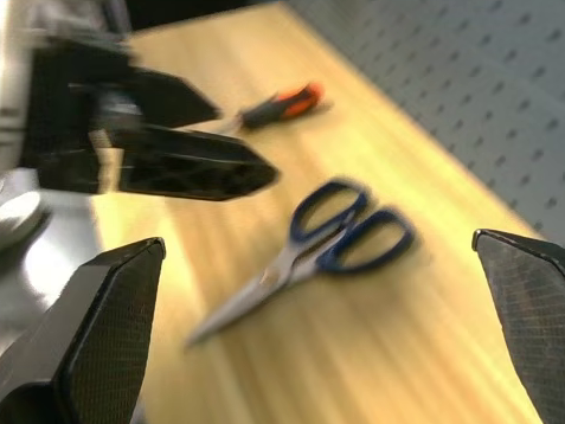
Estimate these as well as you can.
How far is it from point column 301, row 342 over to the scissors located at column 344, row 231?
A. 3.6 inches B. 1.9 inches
A
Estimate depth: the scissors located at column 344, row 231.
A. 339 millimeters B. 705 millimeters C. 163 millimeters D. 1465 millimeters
A
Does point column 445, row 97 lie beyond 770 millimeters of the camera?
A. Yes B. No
B
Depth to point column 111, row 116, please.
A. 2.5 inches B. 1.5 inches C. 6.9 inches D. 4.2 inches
C
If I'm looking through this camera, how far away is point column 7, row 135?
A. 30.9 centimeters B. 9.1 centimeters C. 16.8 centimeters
C
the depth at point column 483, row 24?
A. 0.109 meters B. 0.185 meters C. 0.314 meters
C
